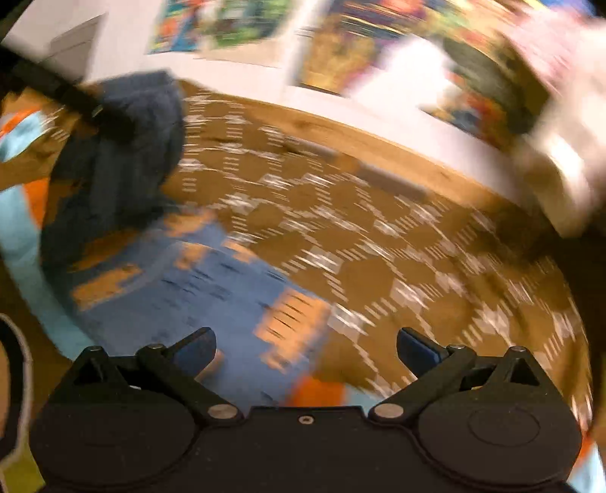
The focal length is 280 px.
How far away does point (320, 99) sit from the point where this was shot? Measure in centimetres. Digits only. 54.4
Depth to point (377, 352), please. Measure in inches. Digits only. 9.5
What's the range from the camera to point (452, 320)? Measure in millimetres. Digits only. 256
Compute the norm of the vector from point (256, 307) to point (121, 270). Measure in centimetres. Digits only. 14.9
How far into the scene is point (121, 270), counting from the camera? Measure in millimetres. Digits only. 247
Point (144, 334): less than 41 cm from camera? Yes
